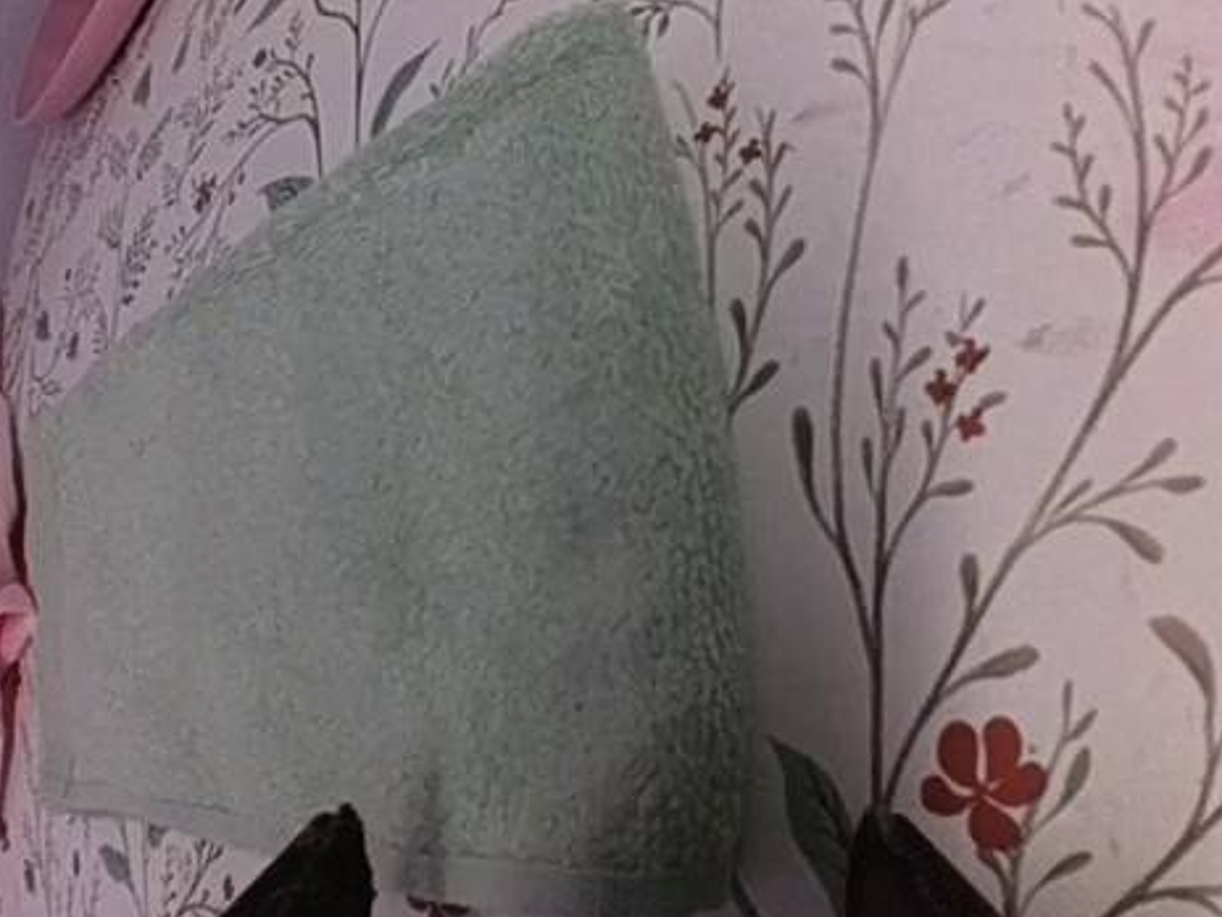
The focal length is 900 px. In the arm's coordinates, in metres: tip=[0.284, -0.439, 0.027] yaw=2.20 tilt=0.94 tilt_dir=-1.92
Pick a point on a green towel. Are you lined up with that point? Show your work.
Green towel: at (388, 533)
Going straight down, the gripper lands at: (709, 830)
Offset right in the picture ≈ -0.066 m
Offset up in the picture ≈ 0.047 m
Picture right, in the arm's axes = (cos(yaw), sin(yaw)) = (cos(2.20), sin(2.20)) = (-0.589, 0.808)
Picture up, in the arm's axes = (-sin(yaw), cos(yaw)) = (-0.808, -0.589)
Move = offset right × picture right + offset up × picture up = -0.066 × (-0.589, 0.808) + 0.047 × (-0.808, -0.589) = (0.001, -0.081) m
New position = tip + move = (0.284, -0.439) + (0.001, -0.081) = (0.285, -0.520) m
Distance to move = √(0.001² + (-0.081)²) = 0.081 m
Lined up (within 0.02 m)? 0.081 ≥ 0.02, so no
